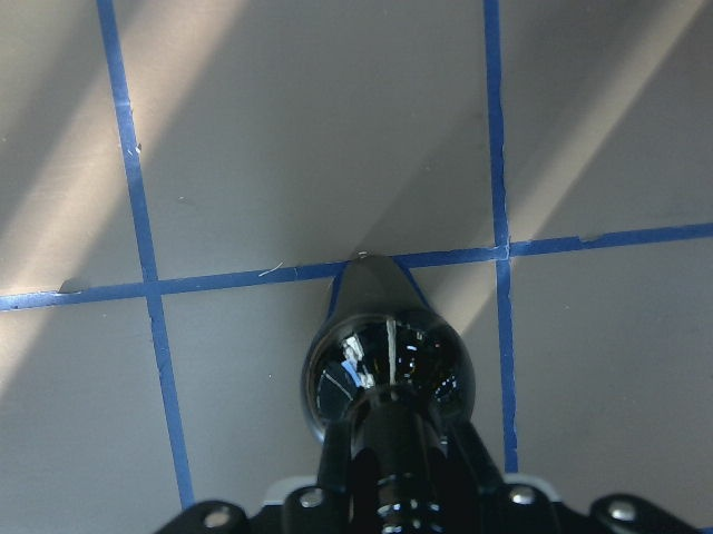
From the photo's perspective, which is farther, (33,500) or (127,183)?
(33,500)

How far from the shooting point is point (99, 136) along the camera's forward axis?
333 millimetres

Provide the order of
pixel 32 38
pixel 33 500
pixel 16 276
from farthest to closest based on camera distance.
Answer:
pixel 33 500, pixel 16 276, pixel 32 38

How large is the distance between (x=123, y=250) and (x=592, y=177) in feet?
1.048

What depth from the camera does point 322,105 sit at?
334 mm

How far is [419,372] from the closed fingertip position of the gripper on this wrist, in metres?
0.038

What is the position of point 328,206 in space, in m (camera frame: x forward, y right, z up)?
(0.345, -0.022, 0.040)

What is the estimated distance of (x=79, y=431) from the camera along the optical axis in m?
0.368

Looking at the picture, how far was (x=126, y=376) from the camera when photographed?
1.186ft

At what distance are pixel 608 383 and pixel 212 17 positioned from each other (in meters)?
0.368

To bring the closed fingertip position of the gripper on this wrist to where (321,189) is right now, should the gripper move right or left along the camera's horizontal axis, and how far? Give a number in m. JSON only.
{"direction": "left", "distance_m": 0.038}

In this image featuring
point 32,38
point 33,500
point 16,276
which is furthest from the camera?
point 33,500

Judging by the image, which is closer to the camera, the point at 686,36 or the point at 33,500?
the point at 686,36

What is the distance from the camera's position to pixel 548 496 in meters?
0.115

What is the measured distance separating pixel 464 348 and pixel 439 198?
156 mm

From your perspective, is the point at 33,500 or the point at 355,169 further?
the point at 33,500

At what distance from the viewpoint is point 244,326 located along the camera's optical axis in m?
0.358

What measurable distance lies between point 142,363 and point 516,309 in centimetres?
26.5

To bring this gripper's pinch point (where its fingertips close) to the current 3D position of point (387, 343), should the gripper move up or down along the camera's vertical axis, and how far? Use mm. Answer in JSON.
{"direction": "up", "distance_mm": 29}

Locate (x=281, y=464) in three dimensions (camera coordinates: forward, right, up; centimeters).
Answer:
(37.6, -5.9, -14.5)

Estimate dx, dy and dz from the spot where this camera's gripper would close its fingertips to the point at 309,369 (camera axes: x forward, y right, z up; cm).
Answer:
(4.5, -3.3, 1.7)

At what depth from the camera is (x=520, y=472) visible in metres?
0.383

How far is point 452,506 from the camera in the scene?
124 millimetres

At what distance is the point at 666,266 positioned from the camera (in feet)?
1.178

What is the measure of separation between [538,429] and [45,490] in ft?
1.194

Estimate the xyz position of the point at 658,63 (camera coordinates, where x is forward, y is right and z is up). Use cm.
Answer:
(33.6, 19.5, 13.2)

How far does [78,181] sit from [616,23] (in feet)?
1.195
